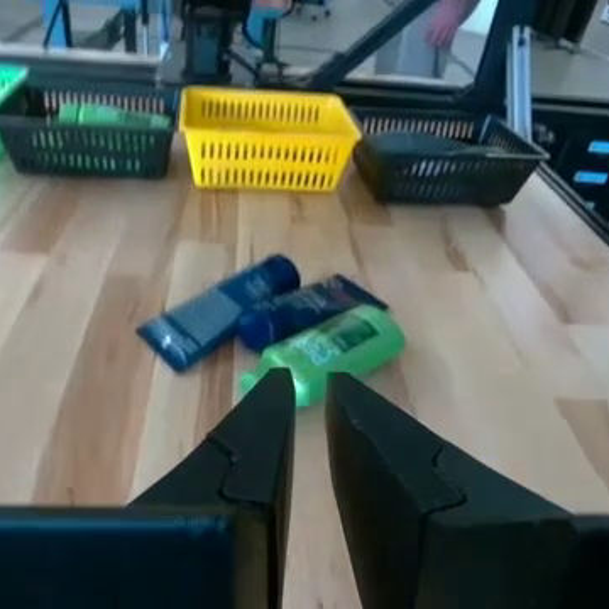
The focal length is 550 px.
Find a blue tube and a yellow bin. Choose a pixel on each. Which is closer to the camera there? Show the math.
Blue tube: at (190, 330), depth ≈ 32.2 cm
Yellow bin: at (273, 137), depth ≈ 45.5 cm
Depths: 32.2 < 45.5
Closer to the camera: blue tube
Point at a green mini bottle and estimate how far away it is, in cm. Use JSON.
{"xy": [354, 340], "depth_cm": 30.3}
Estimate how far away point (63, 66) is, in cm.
71.1
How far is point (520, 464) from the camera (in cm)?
27.3
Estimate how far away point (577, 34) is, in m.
4.644
